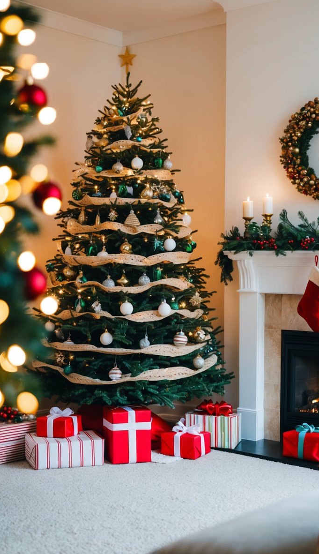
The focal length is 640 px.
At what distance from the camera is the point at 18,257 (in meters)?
1.74

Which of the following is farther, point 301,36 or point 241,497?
point 301,36

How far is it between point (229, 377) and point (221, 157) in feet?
5.62

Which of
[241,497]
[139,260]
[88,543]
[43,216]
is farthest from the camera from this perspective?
[43,216]

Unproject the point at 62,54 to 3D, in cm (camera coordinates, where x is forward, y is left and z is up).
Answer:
(508, 78, 178)

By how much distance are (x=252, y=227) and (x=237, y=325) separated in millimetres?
812

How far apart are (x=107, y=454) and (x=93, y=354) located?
0.65m

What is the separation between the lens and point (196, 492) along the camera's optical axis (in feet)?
11.3

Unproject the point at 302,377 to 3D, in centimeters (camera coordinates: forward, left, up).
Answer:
(447, -100, -70)

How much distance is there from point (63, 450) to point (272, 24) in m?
3.16

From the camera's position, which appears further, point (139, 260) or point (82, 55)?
point (82, 55)

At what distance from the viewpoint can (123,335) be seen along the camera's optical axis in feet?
13.2

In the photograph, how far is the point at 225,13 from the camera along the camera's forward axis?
191 inches

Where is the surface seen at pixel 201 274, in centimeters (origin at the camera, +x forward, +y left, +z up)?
(449, -30, 2)

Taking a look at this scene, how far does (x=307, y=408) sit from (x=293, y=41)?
2.51 meters

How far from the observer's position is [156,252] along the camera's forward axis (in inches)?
167

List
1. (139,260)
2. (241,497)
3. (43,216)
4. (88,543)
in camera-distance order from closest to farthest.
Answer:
(88,543), (241,497), (139,260), (43,216)

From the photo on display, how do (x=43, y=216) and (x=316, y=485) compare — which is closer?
(x=316, y=485)

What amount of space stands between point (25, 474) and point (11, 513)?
0.65 m

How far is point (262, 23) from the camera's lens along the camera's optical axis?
4474 millimetres

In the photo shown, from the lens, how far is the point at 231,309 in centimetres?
471

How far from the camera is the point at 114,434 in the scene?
396cm

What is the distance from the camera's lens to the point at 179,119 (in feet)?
17.1
